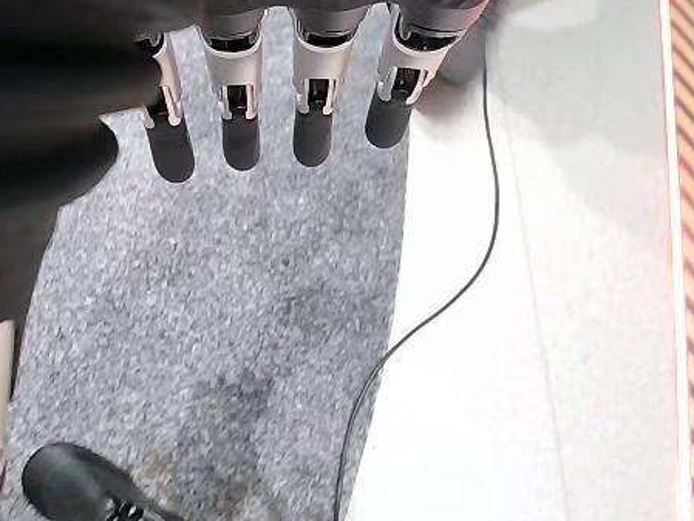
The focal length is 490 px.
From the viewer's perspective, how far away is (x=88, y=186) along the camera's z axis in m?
0.059

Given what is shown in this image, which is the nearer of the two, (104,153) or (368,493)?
(104,153)

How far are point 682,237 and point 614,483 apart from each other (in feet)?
1.294

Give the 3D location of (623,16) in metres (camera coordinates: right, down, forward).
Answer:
(0.501, -0.449, 0.998)

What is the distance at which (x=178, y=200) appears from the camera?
592mm

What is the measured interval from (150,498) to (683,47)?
1150 millimetres

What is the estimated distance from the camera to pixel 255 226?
61.2 cm

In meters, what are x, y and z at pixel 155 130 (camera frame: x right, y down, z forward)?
(-0.064, -0.044, 0.157)

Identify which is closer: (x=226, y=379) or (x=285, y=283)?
(x=226, y=379)

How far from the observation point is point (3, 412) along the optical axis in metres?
0.054

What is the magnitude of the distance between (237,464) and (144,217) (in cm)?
30.7

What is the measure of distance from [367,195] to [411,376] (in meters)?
0.245

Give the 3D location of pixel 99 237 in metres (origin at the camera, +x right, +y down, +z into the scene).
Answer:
(-0.291, -0.027, 0.542)

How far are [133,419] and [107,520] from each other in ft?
0.335

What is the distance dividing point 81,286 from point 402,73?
0.485m

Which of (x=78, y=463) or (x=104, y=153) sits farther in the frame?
(x=78, y=463)

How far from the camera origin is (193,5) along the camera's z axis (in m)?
0.069

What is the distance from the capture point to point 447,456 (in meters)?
0.591

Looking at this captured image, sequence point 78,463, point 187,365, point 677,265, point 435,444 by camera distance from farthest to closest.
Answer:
point 677,265 > point 435,444 > point 187,365 > point 78,463

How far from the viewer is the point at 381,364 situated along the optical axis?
60.0 centimetres

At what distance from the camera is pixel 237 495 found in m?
0.497

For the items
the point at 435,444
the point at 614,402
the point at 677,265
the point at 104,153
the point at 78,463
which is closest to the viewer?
the point at 104,153

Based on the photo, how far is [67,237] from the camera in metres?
0.530
